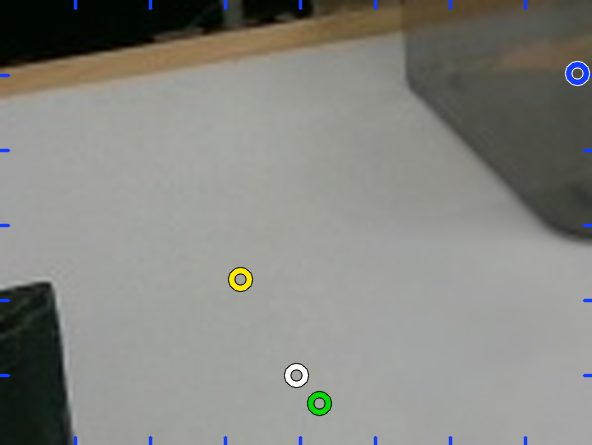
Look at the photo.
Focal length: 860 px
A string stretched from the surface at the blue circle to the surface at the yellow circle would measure 12.0 cm.
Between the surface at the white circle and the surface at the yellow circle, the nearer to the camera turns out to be the surface at the white circle.
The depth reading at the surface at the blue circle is 24.3 cm.
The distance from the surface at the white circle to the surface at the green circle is 1.3 cm.
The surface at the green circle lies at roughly 22.5 cm from the camera.
